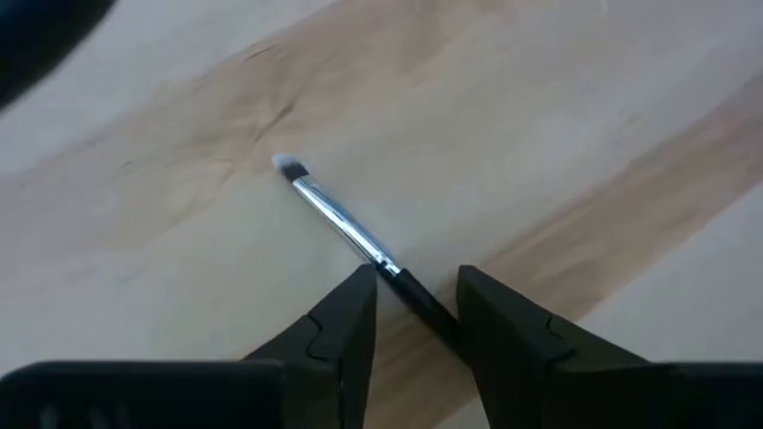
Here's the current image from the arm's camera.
### How distant is the slim brush @ (346, 227) from the gripper fingertips? Use a full sentence.
The gap from the gripper tips to the slim brush @ (346, 227) is around 2.7 centimeters.

